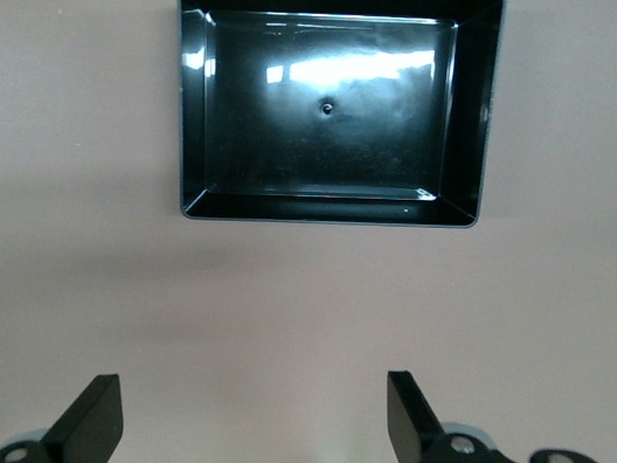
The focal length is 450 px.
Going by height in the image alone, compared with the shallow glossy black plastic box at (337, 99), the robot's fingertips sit lower.
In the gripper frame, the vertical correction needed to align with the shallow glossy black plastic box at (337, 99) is 15.6 cm up.
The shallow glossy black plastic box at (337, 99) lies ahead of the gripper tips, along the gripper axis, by 41.4 cm.
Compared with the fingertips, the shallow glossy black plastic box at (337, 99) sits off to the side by 7.9 cm to the right.
